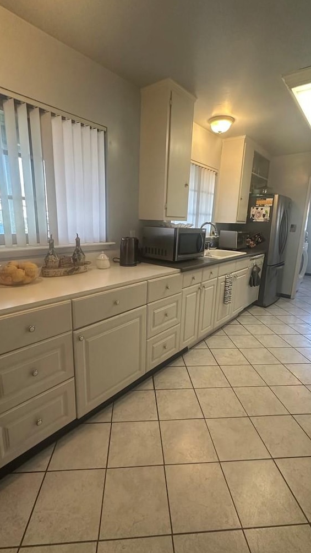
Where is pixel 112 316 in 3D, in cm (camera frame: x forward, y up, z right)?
(153, -25, -28)

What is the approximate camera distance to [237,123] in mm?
2899

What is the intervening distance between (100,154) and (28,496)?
7.47 feet

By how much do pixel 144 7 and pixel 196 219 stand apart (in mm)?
2205

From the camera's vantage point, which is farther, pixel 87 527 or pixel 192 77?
pixel 192 77

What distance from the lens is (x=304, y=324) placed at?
3.26 m

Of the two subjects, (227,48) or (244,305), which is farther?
(244,305)

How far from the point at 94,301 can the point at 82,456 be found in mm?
871

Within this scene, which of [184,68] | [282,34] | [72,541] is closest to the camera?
[72,541]

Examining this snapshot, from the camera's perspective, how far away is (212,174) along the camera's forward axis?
350 centimetres

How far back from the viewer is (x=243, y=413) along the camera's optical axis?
1707 mm

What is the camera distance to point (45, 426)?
1312mm

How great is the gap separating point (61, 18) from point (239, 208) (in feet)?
9.10

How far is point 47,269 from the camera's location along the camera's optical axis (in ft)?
5.26

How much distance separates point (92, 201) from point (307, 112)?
7.31 ft

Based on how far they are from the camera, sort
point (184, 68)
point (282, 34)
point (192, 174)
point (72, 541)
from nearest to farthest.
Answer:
1. point (72, 541)
2. point (282, 34)
3. point (184, 68)
4. point (192, 174)

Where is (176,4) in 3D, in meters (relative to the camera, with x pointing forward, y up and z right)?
(1.33, 1.49, 0.12)

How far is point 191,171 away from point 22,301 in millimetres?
2687

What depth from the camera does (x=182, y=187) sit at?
2.45 m

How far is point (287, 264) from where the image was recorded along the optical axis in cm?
427

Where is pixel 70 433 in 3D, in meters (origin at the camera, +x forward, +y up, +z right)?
(1.49, -0.98, -0.53)

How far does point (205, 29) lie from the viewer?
58.8 inches

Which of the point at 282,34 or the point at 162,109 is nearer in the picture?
the point at 282,34
